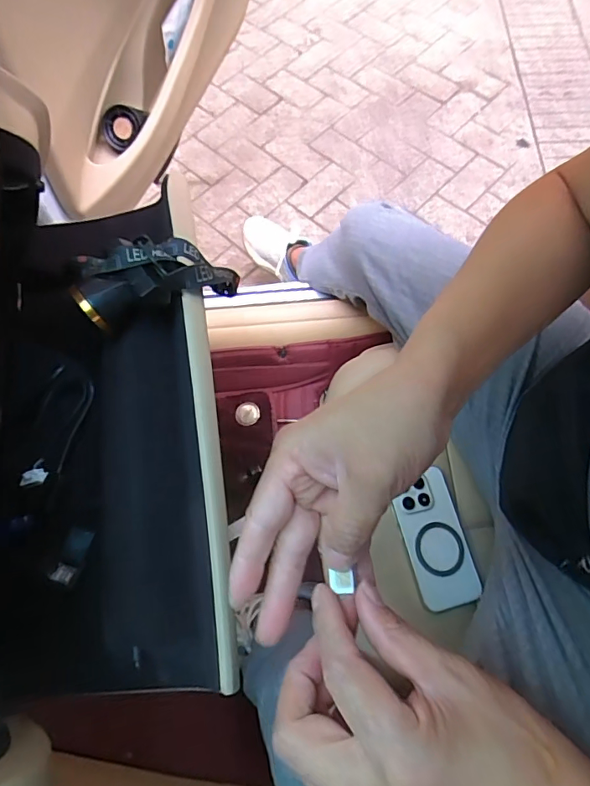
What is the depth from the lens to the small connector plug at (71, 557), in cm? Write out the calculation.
Opposite edges: (85, 529), (58, 585)
Physical size across the line of sight ≈ 5.0 cm
Size in the image = √((85 − 58)² + (585 − 529)²) = 62 px
Focal length ≈ 480 px
Depth = focal length × physical size / size in the image = 480 × 5.0 / 62 = 38.7 cm
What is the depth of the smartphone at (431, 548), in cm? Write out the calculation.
Opposite edges: (417, 480), (459, 606)
Physical size across the line of sight ≈ 14.9 cm
Size in the image = √((459 − 417)² + (606 − 480)²) = 133 px
Depth = focal length × physical size / size in the image = 480 × 14.9 / 133 = 53.8 cm
